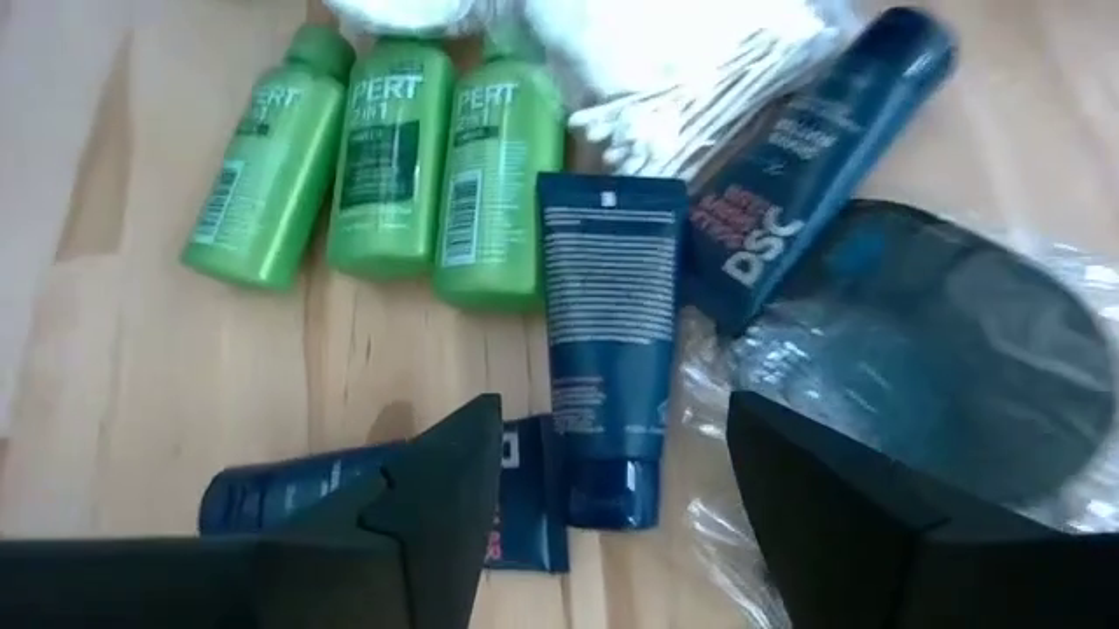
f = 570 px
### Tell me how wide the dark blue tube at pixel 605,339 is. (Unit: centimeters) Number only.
3.4

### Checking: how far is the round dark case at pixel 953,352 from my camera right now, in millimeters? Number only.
143

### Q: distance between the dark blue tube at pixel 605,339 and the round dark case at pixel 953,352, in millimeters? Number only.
88

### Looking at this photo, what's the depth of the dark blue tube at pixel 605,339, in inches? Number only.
5.9

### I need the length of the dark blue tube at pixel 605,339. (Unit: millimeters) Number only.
99

